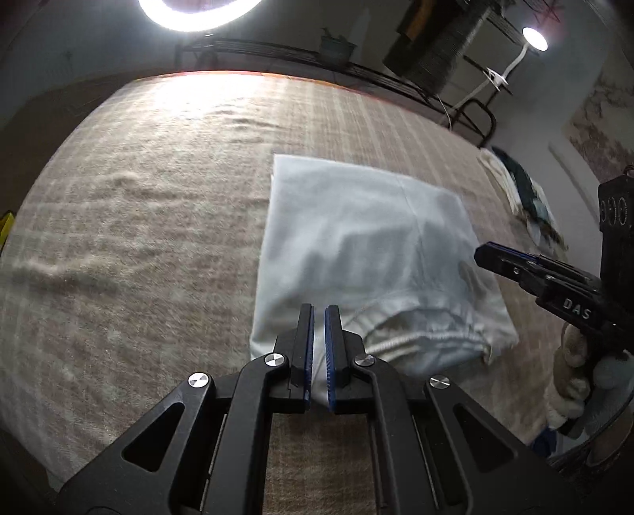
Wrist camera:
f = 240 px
<question>i need the depth for pixel <234, 99>
Measure in cm. Roughly is fine. Write numbers in words.</question>
<answer>twenty-nine centimetres</answer>
<question>If you measured straight from pixel <201, 58> to pixel <470, 110> with a ruler, what would you get in cm? Roughly is fine. Write numbers in words.</question>
<answer>one hundred thirty-nine centimetres</answer>
<question>What's the depth of pixel <174, 120> in this frame in cm? Roughly is fine. Write numbers in words.</question>
<answer>twenty-four centimetres</answer>
<question>Length of the straight line joining pixel <188, 261> and pixel <388, 351> in cm? Roughly is fine. Write numbers in words.</question>
<answer>sixteen centimetres</answer>
<question>Is pixel <201, 58> or pixel <188, 261> the nearer one?</question>
<answer>pixel <188, 261></answer>
<question>Pixel <174, 120> and pixel <234, 99>: distance in cm? Roughly is fine. Write numbers in words.</question>
<answer>nine centimetres</answer>
<question>Estimate depth: pixel <470, 110>. Measure in cm. Roughly is fine. Write numbers in words.</question>
<answer>one hundred four centimetres</answer>
